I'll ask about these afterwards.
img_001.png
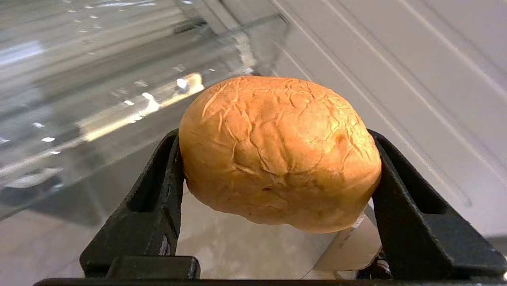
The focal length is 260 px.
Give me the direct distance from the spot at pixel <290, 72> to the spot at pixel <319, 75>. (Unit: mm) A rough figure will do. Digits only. 50
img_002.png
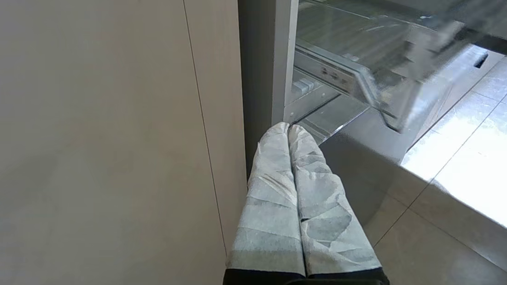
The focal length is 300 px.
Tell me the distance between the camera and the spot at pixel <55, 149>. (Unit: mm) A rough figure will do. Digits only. 248
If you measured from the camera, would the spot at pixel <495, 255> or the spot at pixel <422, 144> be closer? spot at pixel <495, 255>
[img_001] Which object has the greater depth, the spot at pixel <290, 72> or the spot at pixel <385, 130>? spot at pixel <290, 72>
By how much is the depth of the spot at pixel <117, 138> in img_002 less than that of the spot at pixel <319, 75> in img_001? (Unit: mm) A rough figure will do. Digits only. 59
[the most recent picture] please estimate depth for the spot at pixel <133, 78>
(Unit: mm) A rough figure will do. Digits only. 266
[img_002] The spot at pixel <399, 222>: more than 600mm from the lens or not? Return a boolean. true
